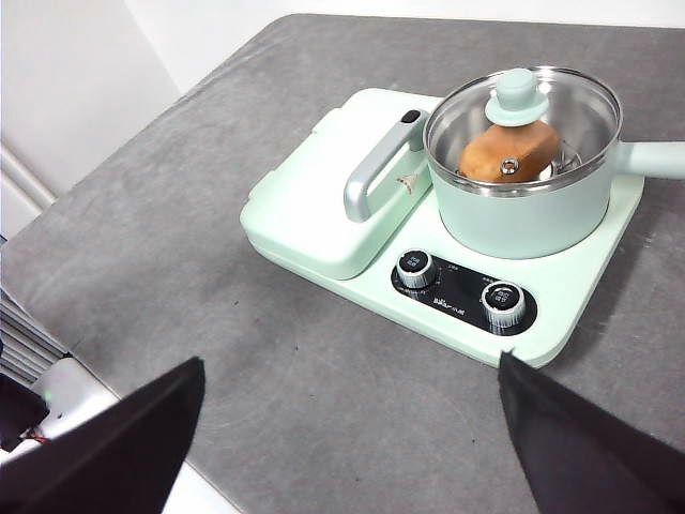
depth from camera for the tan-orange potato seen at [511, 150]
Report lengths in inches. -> Approx. 15.7 inches.
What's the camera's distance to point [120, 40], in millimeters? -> Approx. 1348 millimeters.
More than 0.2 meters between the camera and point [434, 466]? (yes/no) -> Yes.
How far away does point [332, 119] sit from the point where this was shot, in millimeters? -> Approx. 600 millimeters.
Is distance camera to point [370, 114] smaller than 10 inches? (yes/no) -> No.
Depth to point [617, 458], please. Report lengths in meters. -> Approx. 0.075 meters.
